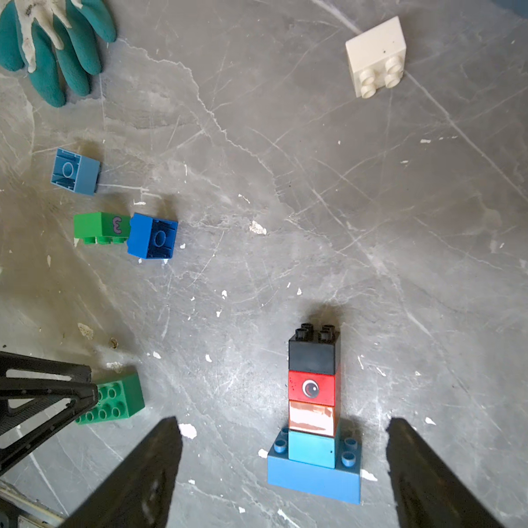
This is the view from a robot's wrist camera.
From the TCP, which is closer: the green brick at pixel column 119, row 404 or the glove? green brick
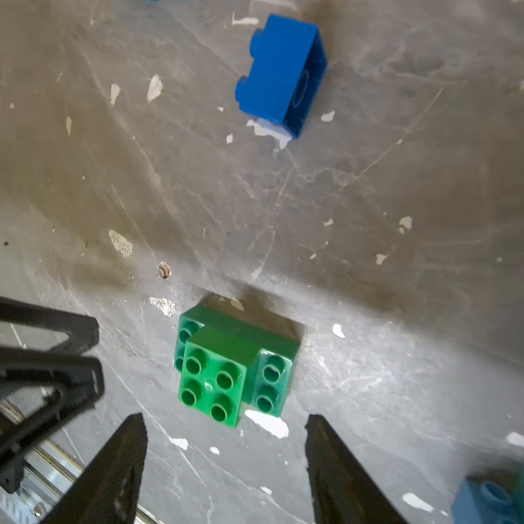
From the TCP, which is closer: the green square lego brick at pixel column 220, row 355 or the blue brick at pixel column 275, row 93? green square lego brick
